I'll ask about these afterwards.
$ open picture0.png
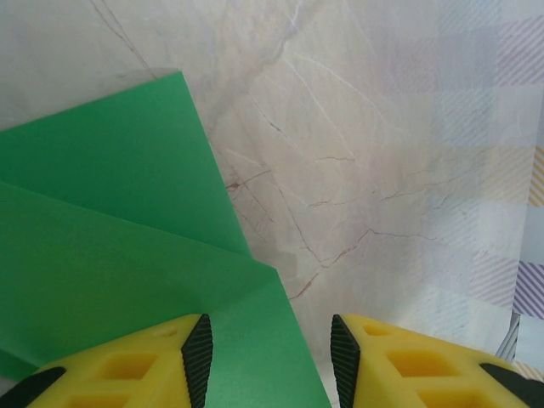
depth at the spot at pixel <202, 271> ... 89 millimeters
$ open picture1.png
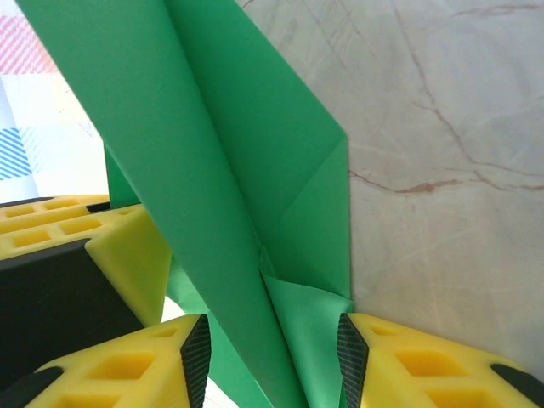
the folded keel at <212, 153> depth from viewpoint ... 104 millimeters
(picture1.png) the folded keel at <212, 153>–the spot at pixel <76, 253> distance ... 47 millimeters
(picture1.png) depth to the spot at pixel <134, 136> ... 78 millimeters
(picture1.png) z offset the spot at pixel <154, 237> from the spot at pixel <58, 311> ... 28 millimeters
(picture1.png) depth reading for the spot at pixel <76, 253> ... 79 millimeters
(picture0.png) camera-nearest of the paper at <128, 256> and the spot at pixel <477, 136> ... The paper at <128, 256>
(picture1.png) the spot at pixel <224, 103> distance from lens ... 105 millimeters
